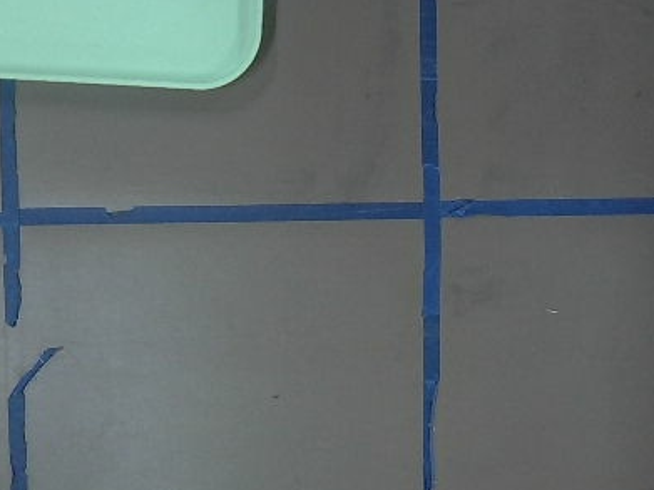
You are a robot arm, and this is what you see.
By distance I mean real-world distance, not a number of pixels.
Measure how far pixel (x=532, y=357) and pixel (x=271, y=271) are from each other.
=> I get 16.3 centimeters.
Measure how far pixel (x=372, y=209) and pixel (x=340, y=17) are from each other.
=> I get 11.4 centimeters.
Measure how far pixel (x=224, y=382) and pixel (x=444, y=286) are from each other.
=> I get 14.1 centimeters.
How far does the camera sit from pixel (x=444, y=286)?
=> It's roughly 45.9 centimeters from the lens.
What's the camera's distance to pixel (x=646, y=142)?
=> Somewhere near 45.6 centimeters.
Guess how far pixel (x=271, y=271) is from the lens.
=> Estimated at 45.8 centimeters.
